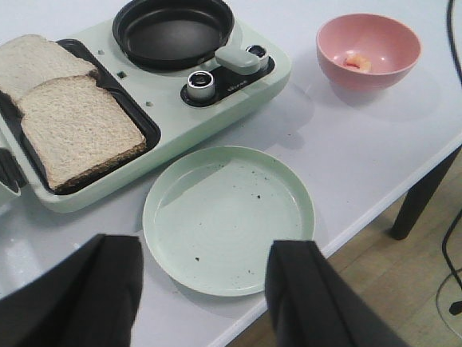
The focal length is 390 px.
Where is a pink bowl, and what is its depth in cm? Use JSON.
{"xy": [377, 39], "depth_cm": 56.9}
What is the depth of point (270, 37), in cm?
63.3
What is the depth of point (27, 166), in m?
0.420
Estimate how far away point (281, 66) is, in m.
0.503
